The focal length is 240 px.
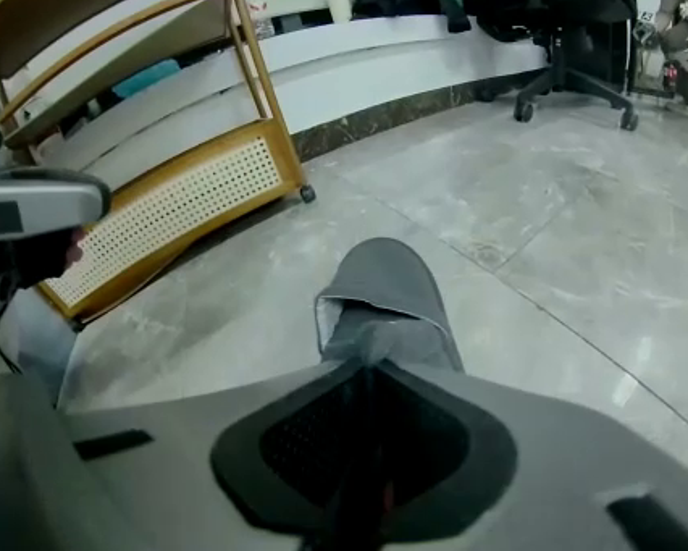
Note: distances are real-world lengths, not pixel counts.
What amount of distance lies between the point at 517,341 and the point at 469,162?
434 mm

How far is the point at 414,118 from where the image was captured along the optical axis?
2.646 feet

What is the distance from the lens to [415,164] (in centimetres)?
52.9

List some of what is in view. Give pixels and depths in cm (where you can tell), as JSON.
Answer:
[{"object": "rack", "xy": [172, 207], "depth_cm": 40.9}, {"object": "slipper", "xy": [381, 304]}]

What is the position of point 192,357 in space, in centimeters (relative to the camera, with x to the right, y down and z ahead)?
(-21.1, 11.9, 31.4)

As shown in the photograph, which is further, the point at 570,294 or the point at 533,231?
the point at 533,231

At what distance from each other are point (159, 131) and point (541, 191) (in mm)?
927

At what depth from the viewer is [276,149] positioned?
434 mm

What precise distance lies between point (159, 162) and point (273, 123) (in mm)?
429

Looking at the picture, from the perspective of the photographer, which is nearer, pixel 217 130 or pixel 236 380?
pixel 236 380

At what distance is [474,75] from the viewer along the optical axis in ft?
2.523

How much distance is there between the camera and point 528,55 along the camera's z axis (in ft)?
2.582

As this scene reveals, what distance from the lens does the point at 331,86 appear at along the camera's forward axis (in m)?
0.633

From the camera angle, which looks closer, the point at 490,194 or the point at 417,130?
the point at 490,194

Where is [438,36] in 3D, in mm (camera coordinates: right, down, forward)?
(338, -890, 604)

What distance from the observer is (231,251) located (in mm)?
480

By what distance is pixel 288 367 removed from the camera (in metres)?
0.269

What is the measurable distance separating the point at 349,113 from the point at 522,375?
2.759 feet
